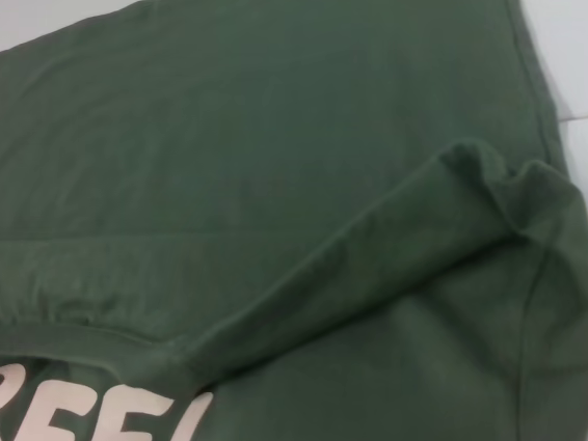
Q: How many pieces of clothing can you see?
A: There appears to be one piece of clothing.
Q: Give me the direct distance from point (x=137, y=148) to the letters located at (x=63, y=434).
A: That's roughly 19.0 cm.
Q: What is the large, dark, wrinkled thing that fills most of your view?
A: It is a piece of green fabric, probably a shirt.
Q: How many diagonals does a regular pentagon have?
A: A regular pentagon has five diagonals.
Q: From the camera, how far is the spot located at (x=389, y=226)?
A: About 24.4 cm.
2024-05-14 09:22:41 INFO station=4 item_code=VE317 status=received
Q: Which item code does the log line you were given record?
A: The log line records item code VE317.
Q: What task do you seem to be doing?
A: Folding or spreading out a garment
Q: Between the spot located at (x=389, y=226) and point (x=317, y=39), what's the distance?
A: About 20.6 cm, straight-line.
